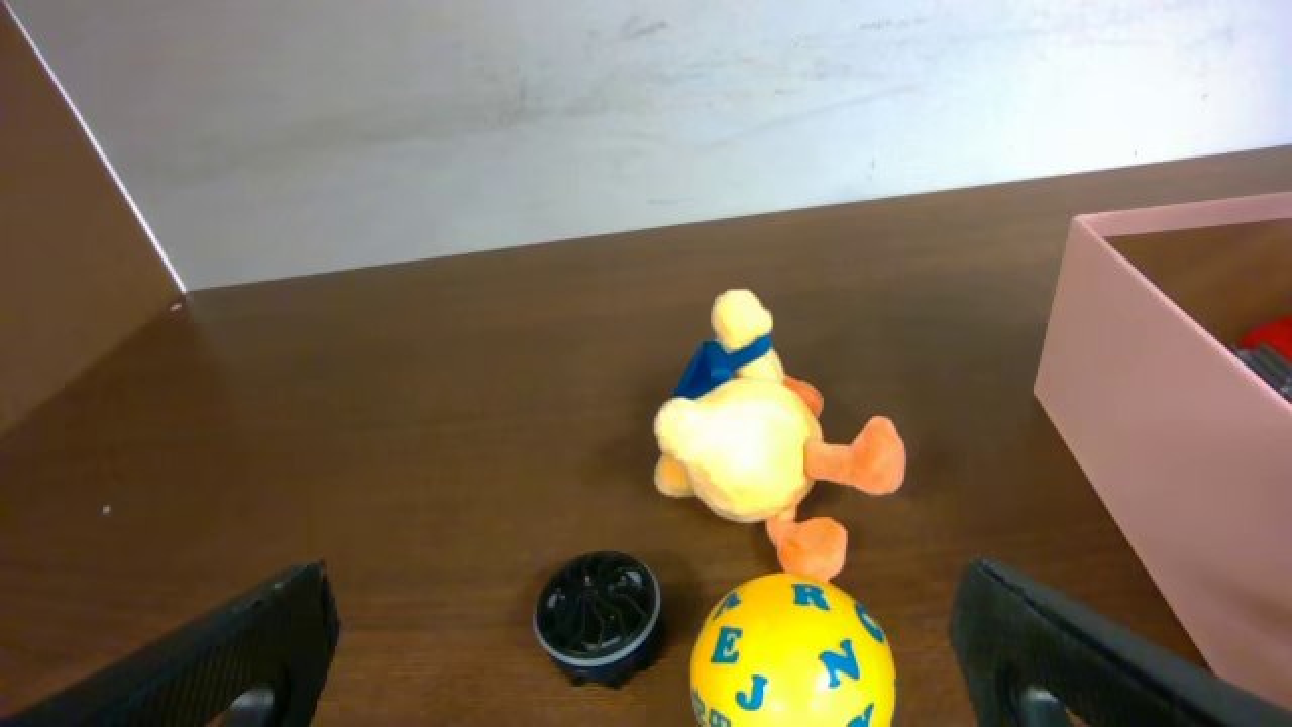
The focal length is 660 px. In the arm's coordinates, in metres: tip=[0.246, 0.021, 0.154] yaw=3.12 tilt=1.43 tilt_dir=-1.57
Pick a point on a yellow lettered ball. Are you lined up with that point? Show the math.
Yellow lettered ball: at (792, 657)
Spot straight below the gripper: below the picture
Error right in the picture ≈ 0.029 m
Error up in the picture ≈ 0.059 m
Picture right, in the arm's axes = (cos(yaw), sin(yaw)) = (cos(3.12), sin(3.12)) = (-1.000, 0.022)
Picture up, in the arm's axes = (-sin(yaw), cos(yaw)) = (-0.022, -1.000)
Move = error right · picture right + error up · picture up = 0.029 · (-1.000, 0.022) + 0.059 · (-0.022, -1.000) = (-0.030, -0.058) m
Goal = tip + move = (0.246, 0.021) + (-0.030, -0.058) = (0.216, -0.037) m
Distance to move = √((-0.030)² + (-0.058)²) = 0.065 m
Lined up (within 0.02 m)? 0.065 ≥ 0.02, so no
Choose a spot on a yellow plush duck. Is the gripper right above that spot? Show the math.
Yellow plush duck: at (747, 455)
Spot straight below the gripper: below the picture
Error right in the picture ≈ 0.026 m
Error up in the picture ≈ 0.154 m
Picture right, in the arm's axes = (cos(yaw), sin(yaw)) = (cos(3.12), sin(3.12)) = (-1.000, 0.022)
Picture up, in the arm's axes = (-sin(yaw), cos(yaw)) = (-0.022, -1.000)
Move = error right · picture right + error up · picture up = 0.026 · (-1.000, 0.022) + 0.154 · (-0.022, -1.000) = (-0.029, -0.153) m
Goal = tip + move = (0.246, 0.021) + (-0.029, -0.153) = (0.217, -0.132) m
Distance to move = √((-0.029)² + (-0.153)²) = 0.156 m
Lined up (within 0.02 m)? 0.156 ≥ 0.02, so no
